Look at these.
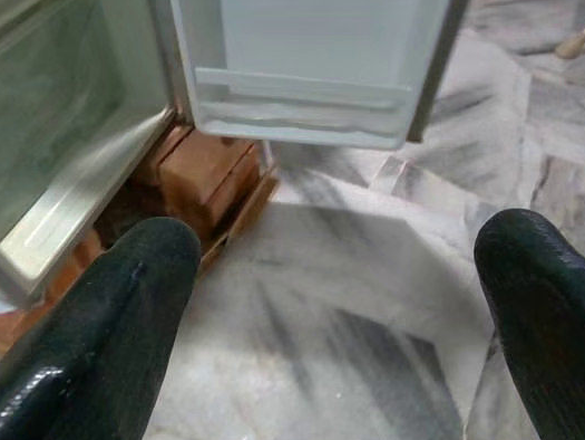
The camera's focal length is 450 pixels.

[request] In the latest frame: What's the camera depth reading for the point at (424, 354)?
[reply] About 33.0 in.
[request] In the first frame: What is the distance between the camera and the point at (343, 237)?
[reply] That's 38.3 in.
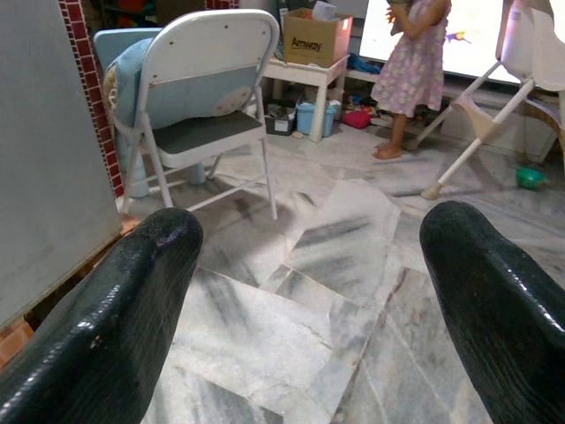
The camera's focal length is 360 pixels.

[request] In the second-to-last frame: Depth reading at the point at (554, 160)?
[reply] About 45.1 in.
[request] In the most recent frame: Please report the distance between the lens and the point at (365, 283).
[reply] Looks like 45.4 in.
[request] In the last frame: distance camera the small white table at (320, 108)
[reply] Depth: 75.0 in.
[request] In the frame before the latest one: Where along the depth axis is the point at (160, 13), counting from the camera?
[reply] Roughly 24.6 in from the viewpoint.
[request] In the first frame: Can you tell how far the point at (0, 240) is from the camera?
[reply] It's roughly 25.1 in from the lens.
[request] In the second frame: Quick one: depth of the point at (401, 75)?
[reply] Close to 66.9 in.
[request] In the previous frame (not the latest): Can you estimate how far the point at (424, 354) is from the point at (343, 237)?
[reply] I'd say 11.2 in.
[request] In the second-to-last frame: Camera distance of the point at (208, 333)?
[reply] It's 33.2 in away.
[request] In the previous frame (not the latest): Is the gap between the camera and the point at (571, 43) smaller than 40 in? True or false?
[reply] false
